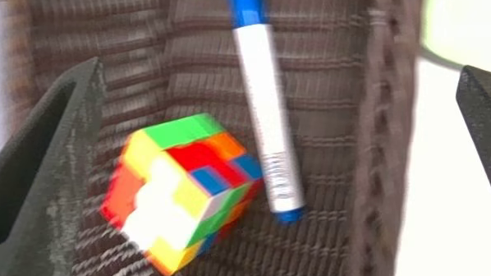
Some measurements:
Q1. Measured side to side, is the multicoloured plastic puzzle cube seen at 180,190 larger than 0.06 meters?
A1. Yes.

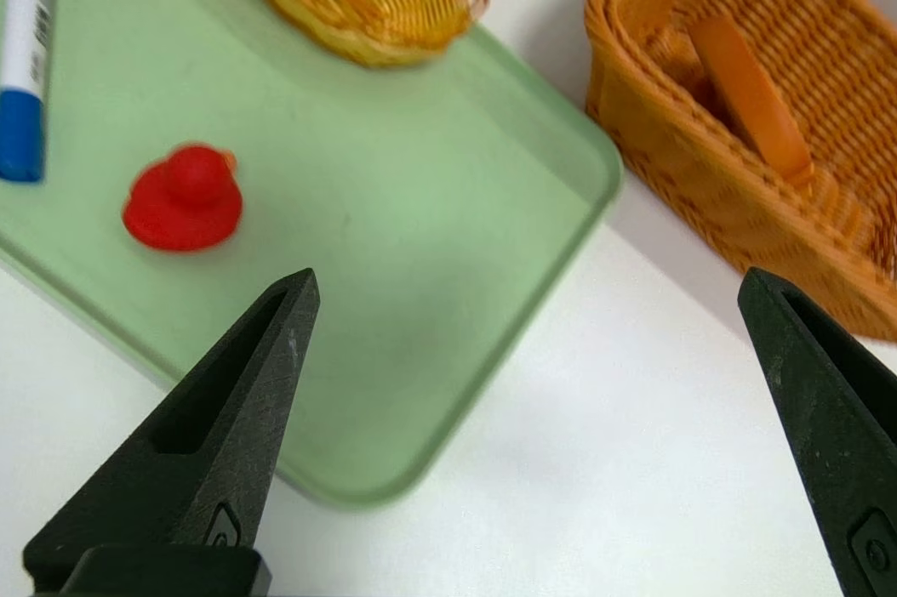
Q2. Measured side to side, is the red duck seen at 183,198 larger than 0.02 meters?
A2. Yes.

